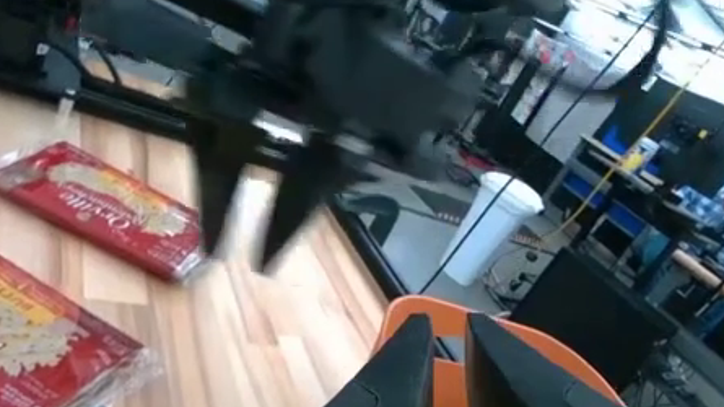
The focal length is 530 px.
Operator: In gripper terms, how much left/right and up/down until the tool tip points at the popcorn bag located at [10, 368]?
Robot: Move 22.0 centimetres to the left and 10.6 centimetres down.
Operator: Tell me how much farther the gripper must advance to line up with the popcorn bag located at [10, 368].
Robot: Still 14.1 centimetres.
